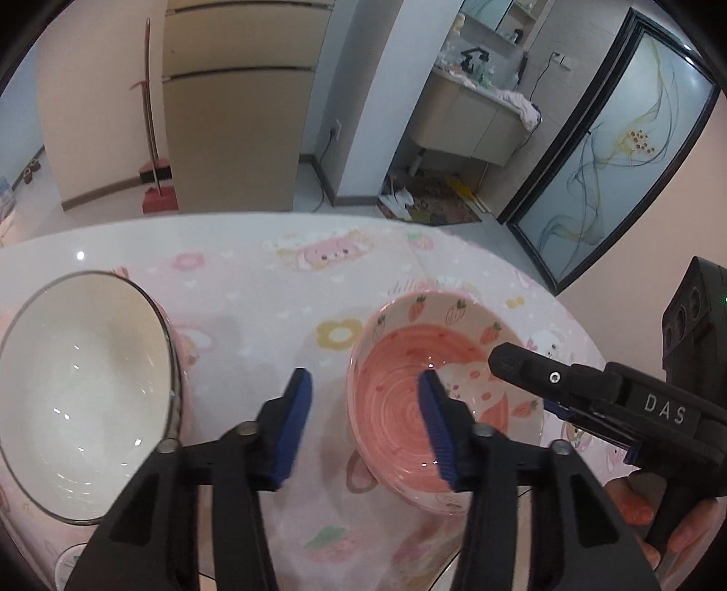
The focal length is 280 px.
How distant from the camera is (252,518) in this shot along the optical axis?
0.044m

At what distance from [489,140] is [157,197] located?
1765 mm

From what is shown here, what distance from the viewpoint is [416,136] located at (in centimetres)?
118.9

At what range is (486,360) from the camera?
0.176 metres

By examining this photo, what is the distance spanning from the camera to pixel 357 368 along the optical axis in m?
0.134

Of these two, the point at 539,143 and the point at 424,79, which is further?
the point at 539,143

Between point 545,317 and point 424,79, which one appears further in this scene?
point 424,79

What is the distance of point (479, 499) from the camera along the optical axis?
5.0cm

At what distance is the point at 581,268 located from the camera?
53.00 inches

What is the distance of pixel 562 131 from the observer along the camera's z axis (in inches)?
44.75

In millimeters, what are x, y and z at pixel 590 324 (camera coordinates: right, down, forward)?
(425, 40, 391)

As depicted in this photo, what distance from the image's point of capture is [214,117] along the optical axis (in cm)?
67.8

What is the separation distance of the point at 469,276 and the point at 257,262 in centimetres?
20.3

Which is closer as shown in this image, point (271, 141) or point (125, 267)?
point (125, 267)

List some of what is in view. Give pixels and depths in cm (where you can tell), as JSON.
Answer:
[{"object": "pink bowl", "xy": [394, 402], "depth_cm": 17.0}, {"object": "white bowl", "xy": [82, 391]}]

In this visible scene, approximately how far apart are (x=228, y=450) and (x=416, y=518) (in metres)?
0.141

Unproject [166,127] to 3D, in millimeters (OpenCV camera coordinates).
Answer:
(-650, -584, 614)

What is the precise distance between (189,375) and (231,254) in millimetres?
102
